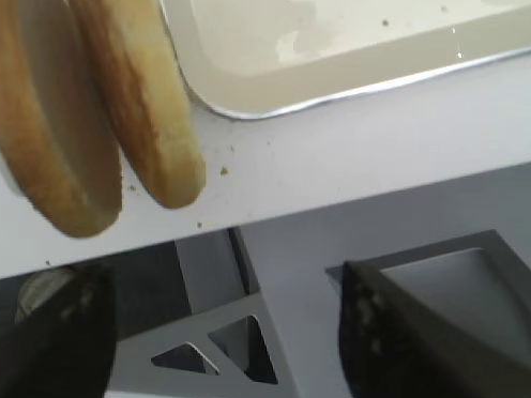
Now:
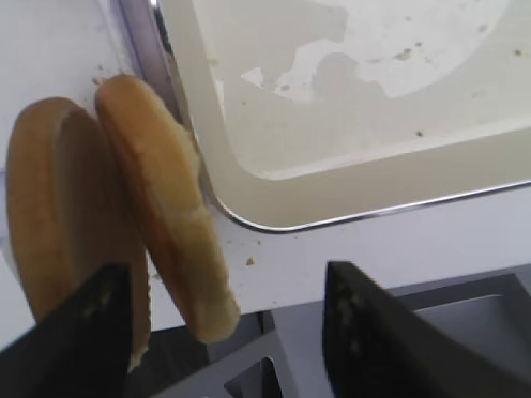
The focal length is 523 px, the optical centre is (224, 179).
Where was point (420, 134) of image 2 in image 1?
[385, 23]
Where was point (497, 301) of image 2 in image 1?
[477, 254]
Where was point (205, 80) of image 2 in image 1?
out of view
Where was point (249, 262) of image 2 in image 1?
[223, 171]
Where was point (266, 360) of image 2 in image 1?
[250, 318]
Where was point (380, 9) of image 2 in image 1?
out of view
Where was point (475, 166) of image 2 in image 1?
[440, 48]
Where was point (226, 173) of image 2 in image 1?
[196, 65]
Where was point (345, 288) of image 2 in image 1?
on the gripper
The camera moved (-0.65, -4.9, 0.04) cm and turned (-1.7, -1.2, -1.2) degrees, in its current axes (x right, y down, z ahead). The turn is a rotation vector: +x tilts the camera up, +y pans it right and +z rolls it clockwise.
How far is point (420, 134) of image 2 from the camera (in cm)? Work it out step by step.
In image 1: (385, 23)
Lens distortion: small
Corrected for the turn = (385, 23) rotated by (1.7, 1.2, 1.2) degrees = (402, 8)
Disparity in y = 8 - 134 = -126 px
Pixels from centre = 8 - 179 = -171 px
Depth = (focal length * move down - pixels from centre * move ahead) / disparity = (523 * (-4.9) - (-171) * 0.04) / (-126) = (-2562.7 - (-6.84)) / (-126) = -2555.86 / (-126) = 20.3 cm
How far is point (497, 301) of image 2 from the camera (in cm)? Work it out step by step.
In image 1: (477, 254)
Lens distortion: small
Corrected for the turn = (477, 254) rotated by (1.7, 1.2, 1.2) degrees = (488, 244)
Disparity in y = 244 - 301 = -57 px
Pixels from centre = 244 - 179 = 65 px
Depth = (focal length * move down - pixels from centre * move ahead) / disparity = (523 * (-4.9) - 65 * 0.04) / (-57) = (-2562.7 - 2.6) / (-57) = -2565.3 / (-57) = 45.0 cm
